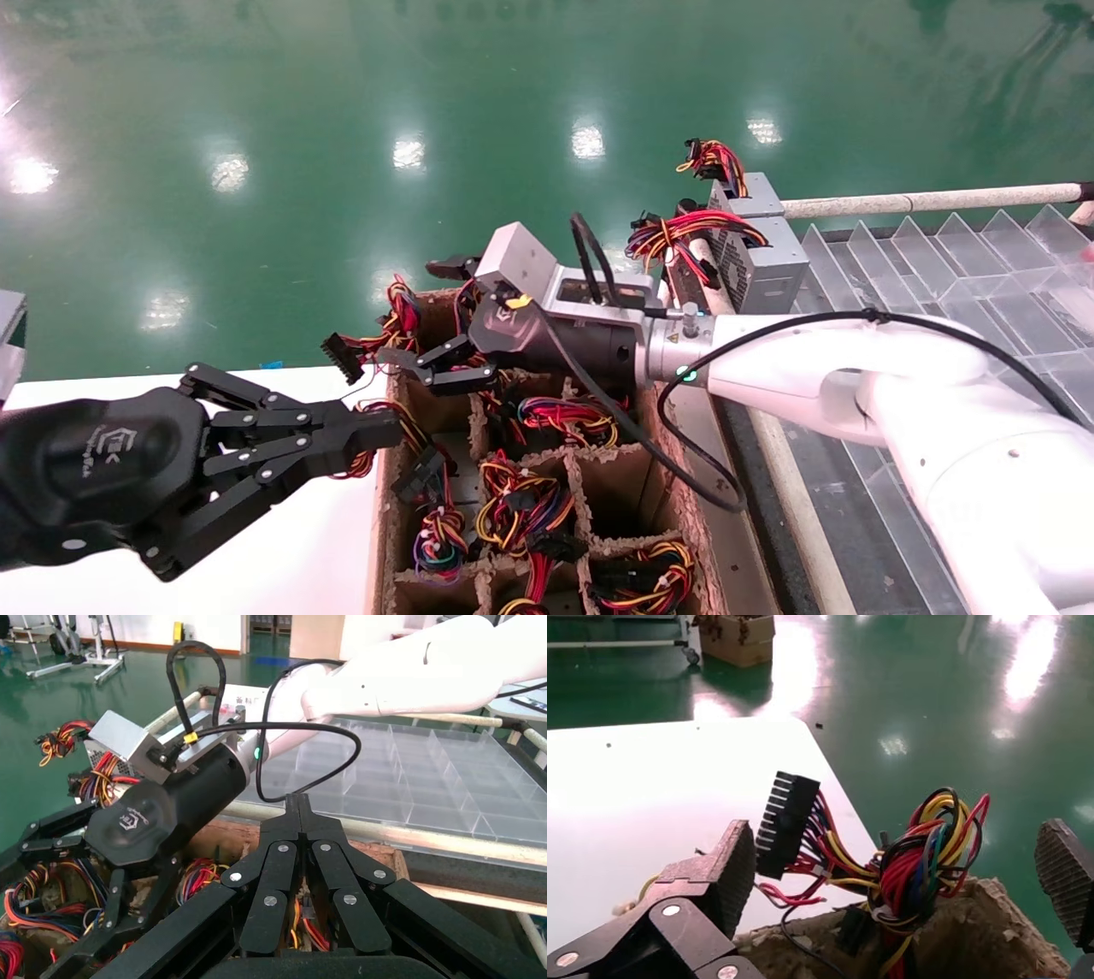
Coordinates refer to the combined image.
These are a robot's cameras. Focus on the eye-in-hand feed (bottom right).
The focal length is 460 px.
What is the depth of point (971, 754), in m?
2.316
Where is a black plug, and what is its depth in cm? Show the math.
Location: (786, 822)
Endpoints: (762, 819), (804, 833)
Span in the image = √((804 − 762)² + (833 − 819)²) = 44 px
Actual span ≈ 2.1 cm
Distance = focal length × actual span ÷ span in the image = 460 × 2.1 ÷ 44 = 22.0 cm
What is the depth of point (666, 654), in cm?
271.7
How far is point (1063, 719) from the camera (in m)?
2.793
